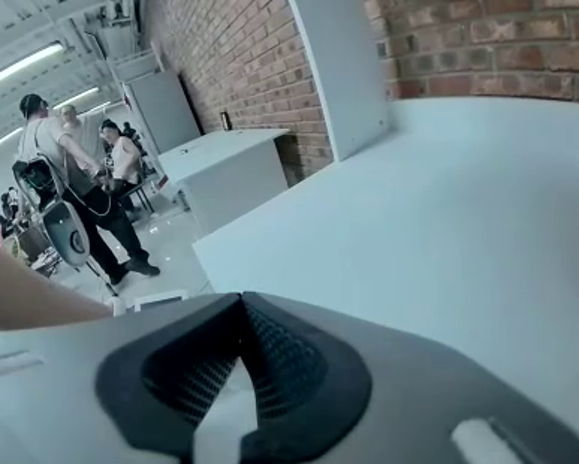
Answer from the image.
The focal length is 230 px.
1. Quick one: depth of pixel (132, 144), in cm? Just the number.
211.7
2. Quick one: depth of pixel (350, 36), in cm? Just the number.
39.1
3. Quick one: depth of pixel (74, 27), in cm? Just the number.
129.3
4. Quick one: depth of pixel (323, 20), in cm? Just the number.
33.9
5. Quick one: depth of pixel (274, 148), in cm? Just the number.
101.0
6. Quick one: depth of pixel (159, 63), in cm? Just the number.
199.8
